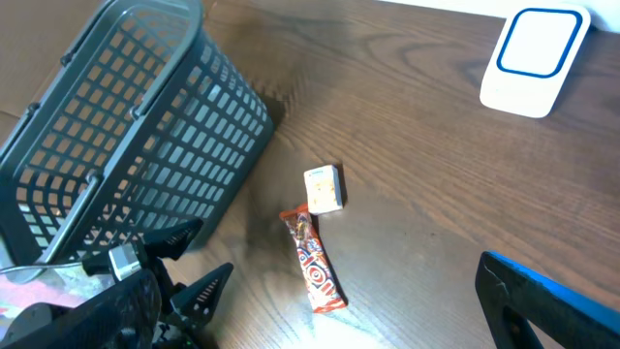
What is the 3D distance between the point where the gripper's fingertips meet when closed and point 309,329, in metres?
0.441

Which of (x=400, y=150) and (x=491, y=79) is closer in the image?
(x=491, y=79)

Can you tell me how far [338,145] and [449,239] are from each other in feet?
0.782

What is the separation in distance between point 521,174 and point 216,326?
54.6cm

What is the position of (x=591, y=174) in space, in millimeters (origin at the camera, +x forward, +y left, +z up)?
(394, -360, -1)

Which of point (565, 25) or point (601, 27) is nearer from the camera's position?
point (565, 25)

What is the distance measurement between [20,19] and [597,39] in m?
1.000

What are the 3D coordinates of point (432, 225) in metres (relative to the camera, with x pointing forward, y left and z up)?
(0.456, -0.182, -0.076)

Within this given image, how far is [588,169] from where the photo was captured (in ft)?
1.303

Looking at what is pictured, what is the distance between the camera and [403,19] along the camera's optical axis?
592 mm

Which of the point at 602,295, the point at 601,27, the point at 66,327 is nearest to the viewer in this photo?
the point at 66,327

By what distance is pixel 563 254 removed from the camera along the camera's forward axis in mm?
380

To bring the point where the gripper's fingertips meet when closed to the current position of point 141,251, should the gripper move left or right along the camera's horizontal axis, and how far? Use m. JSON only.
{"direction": "left", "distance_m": 0.208}

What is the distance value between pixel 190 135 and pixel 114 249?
0.190 meters

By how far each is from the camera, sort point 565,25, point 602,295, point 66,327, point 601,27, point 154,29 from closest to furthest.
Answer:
point 66,327
point 602,295
point 565,25
point 601,27
point 154,29

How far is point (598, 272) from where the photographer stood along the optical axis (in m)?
0.362

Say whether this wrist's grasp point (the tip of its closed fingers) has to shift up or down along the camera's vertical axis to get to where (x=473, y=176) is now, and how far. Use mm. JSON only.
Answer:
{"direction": "up", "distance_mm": 29}

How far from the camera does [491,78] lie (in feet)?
1.396

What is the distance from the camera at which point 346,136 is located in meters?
0.566

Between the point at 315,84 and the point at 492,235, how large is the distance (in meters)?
0.411

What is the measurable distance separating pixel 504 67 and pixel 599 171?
17.5 centimetres

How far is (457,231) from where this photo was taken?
0.439m

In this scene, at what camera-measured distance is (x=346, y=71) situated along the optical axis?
613 millimetres

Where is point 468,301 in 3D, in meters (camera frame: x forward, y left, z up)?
(0.407, -0.211, -0.167)

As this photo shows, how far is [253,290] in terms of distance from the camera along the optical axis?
548 millimetres

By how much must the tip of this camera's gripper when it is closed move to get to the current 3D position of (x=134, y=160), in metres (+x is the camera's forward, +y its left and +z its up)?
(0.314, 0.226, 0.051)
